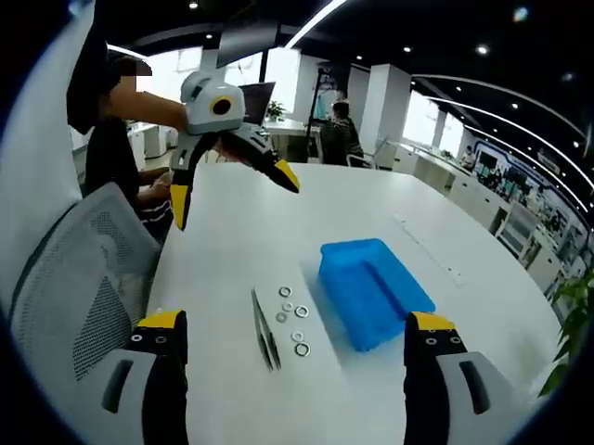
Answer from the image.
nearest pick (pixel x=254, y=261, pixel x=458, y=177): Pixel x=254, y=261
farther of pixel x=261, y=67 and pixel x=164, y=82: Pixel x=164, y=82
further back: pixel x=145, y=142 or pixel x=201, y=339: Pixel x=145, y=142
